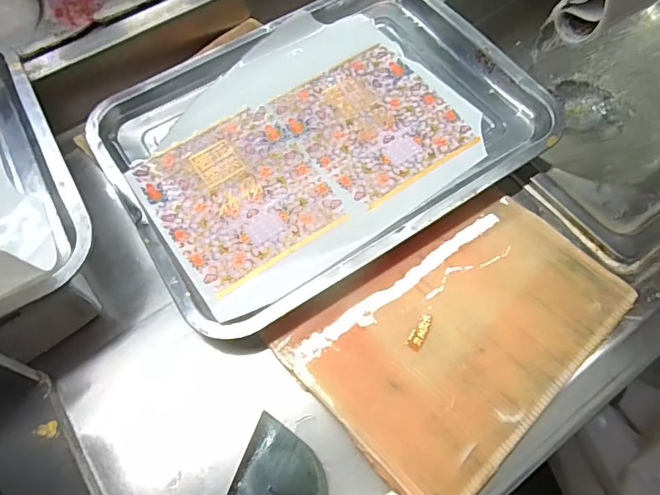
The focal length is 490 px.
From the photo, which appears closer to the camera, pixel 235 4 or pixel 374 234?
pixel 374 234

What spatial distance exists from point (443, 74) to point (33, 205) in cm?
36.2

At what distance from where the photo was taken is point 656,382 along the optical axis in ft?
3.47

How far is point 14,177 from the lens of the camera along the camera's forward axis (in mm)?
365

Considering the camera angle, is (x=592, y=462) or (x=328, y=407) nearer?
(x=328, y=407)

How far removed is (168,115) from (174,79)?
35mm

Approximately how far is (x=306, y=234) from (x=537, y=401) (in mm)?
201

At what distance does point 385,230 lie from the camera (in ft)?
1.25

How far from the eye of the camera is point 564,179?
0.41 meters

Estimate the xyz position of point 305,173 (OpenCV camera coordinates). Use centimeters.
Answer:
(-2.1, -6.2, 41.5)

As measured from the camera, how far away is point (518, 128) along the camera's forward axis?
0.43 m

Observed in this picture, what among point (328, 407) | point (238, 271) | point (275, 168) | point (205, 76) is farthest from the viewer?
point (205, 76)

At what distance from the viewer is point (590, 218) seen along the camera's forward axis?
1.291 feet

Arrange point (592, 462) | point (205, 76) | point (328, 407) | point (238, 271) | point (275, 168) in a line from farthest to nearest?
point (592, 462) > point (205, 76) > point (275, 168) > point (238, 271) > point (328, 407)

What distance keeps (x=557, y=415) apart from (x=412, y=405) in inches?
3.96

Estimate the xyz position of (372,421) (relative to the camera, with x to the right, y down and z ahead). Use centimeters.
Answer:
(2.8, 11.4, 32.3)

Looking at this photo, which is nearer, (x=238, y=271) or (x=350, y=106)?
(x=238, y=271)

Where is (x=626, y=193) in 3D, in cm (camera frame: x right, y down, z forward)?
(24.7, -4.5, 41.0)

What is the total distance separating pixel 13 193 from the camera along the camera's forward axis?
35.8cm

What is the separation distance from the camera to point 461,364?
33.7 cm

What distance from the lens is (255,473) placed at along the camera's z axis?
1.023 feet

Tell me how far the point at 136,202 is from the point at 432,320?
0.800 feet

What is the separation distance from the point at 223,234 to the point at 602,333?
0.944 ft
